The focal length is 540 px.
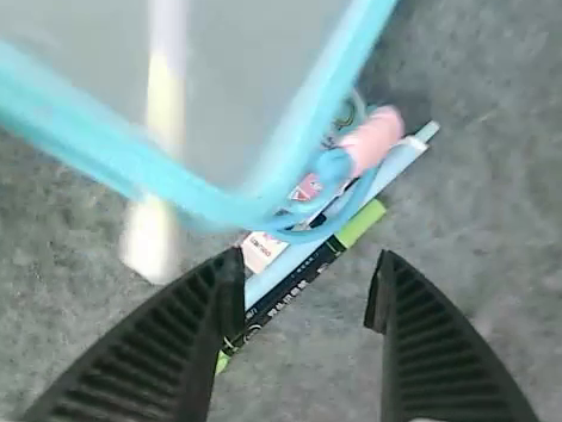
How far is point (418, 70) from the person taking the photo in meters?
0.232

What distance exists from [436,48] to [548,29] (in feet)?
0.162

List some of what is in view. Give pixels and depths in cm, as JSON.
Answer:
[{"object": "blue pack", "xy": [272, 274], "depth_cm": 24.4}]

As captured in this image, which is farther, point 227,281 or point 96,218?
point 96,218

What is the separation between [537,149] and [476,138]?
2.9 centimetres

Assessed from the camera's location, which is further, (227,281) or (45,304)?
(45,304)

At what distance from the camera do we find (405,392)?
0.087 m

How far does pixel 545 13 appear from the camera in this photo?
0.745ft

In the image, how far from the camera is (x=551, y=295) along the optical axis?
0.852ft

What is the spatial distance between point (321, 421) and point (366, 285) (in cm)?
7.2

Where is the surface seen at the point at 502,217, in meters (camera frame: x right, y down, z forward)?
(0.104, 0.003, 0.251)

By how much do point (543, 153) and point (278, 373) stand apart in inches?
6.39

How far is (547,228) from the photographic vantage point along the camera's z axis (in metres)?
0.252

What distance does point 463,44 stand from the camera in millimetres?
230

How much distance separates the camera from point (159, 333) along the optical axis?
0.330 ft

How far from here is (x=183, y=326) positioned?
104 millimetres

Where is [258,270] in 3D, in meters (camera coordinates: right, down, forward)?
(-0.010, 0.026, 0.237)
